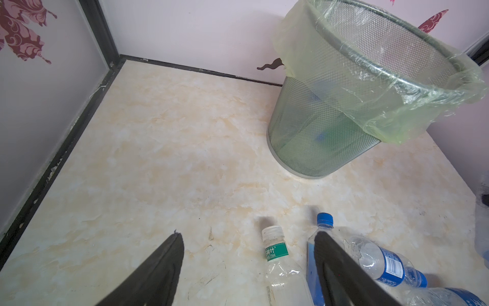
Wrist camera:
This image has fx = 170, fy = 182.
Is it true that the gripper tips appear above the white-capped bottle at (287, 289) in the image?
Yes.
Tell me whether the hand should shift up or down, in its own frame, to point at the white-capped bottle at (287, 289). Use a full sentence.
In gripper coordinates, the vertical direction toward the white-capped bottle at (287, 289) is down.
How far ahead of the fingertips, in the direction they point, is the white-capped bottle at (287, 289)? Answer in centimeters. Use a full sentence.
The forward distance from the fingertips along the gripper's axis to the white-capped bottle at (287, 289) is 8.9 cm.
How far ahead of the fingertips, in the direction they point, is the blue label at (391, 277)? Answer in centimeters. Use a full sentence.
The forward distance from the fingertips along the gripper's axis to the blue label at (391, 277) is 10.9 cm.
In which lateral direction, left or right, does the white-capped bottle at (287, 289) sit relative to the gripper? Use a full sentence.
The white-capped bottle at (287, 289) is positioned to the gripper's right.
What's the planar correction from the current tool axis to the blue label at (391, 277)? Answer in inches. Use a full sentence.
The alignment correction needed for the blue label at (391, 277) in the gripper's own frame is 10.2 in to the right and 9.7 in down.
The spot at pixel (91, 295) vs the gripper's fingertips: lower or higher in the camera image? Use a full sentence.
In the camera image, the spot at pixel (91, 295) appears lower than the gripper's fingertips.
